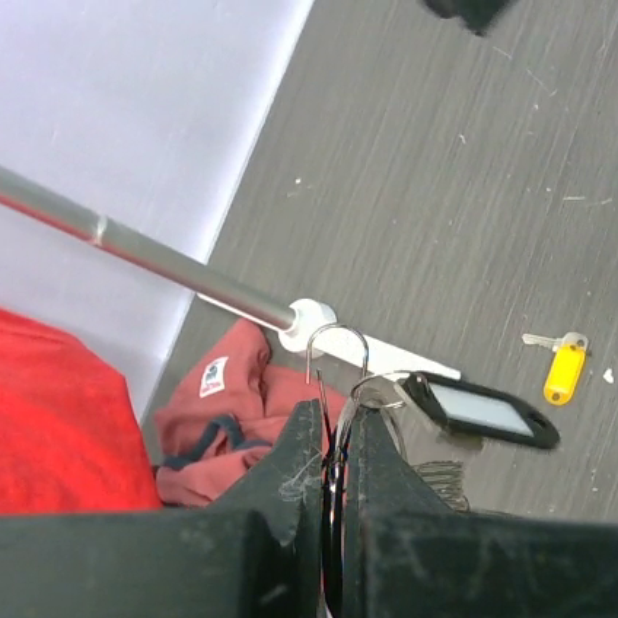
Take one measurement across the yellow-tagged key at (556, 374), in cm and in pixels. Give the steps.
Real size: about 5.2 cm
Edge pixels: (555, 339), (557, 404)
Apparent size = sqrt((557 - 555)^2 + (404 - 339)^2) = 65 px
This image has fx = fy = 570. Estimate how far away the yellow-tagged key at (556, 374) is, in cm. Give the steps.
Distance = focal length * real size / apparent size = 570 * 5.2 / 65 = 45.6 cm
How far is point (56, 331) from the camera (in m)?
0.524
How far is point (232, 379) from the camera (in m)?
0.596
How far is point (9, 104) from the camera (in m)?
0.562
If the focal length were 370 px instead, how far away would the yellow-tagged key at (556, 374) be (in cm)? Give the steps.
Distance = focal length * real size / apparent size = 370 * 5.2 / 65 = 29.6 cm
